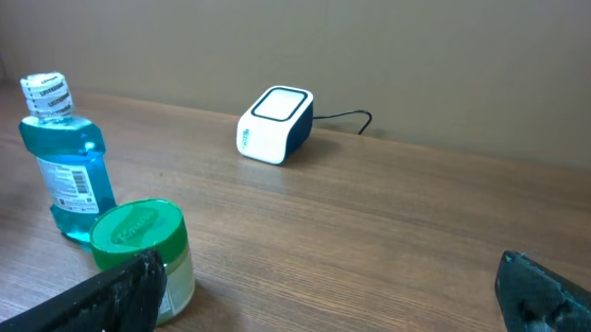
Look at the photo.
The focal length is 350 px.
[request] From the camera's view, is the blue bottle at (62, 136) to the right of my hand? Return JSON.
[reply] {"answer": false}
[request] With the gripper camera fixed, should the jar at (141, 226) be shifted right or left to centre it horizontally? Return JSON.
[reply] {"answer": "right"}
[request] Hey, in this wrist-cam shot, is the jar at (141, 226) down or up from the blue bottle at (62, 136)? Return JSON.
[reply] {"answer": "down"}
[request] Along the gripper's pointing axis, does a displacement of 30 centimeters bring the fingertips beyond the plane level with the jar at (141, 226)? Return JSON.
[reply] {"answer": true}
